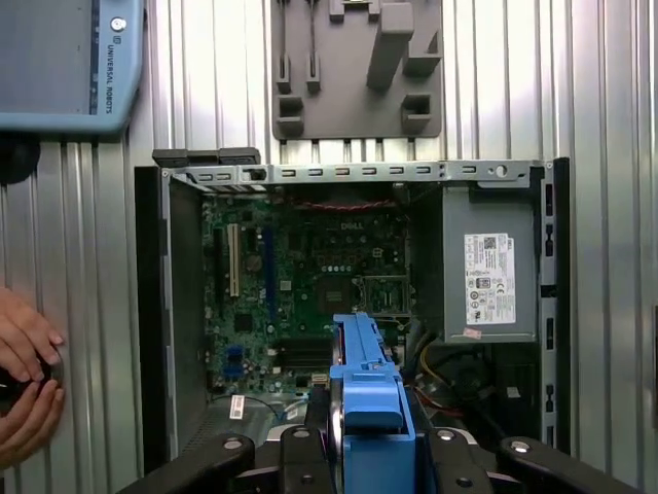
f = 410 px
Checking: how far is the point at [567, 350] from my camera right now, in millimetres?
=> 337 millimetres
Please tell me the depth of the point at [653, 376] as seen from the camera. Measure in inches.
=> 19.9 inches
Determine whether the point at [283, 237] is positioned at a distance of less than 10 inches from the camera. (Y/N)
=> N
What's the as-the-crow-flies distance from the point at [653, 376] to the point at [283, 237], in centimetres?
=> 49.4 centimetres
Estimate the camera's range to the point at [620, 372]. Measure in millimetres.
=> 505 millimetres
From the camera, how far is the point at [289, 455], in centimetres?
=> 9.8 centimetres
